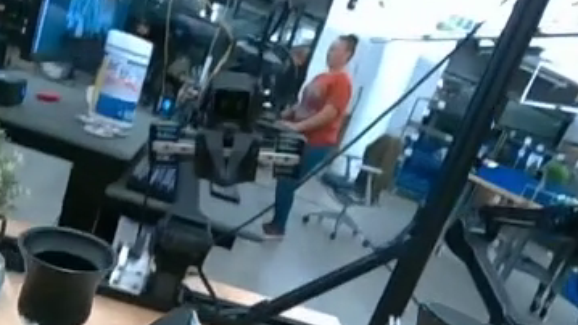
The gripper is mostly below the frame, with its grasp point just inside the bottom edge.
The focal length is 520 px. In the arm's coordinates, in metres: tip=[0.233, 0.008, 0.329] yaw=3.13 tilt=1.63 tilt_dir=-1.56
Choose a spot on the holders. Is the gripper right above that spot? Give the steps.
Holders: pixel (65, 259)
Where the gripper would land: below the image
Error right in the image ≈ -0.067 m
Error up in the image ≈ 0.066 m
Image right, in the arm's axes = (cos(yaw), sin(yaw)) = (cos(3.13), sin(3.13)) = (-1.000, 0.012)
Image up, in the arm's axes = (-sin(yaw), cos(yaw)) = (-0.012, -1.000)
Move = error right * image right + error up * image up = -0.067 * (-1.000, 0.012) + 0.066 * (-0.012, -1.000) = (0.066, -0.067) m
New position = tip + move = (0.233, 0.008) + (0.066, -0.067) = (0.299, -0.059) m
Length of the move = sqrt(0.066^2 + (-0.067)^2) = 0.094 m
Lined up (within 0.02 m)? 0.094 >= 0.02, so no
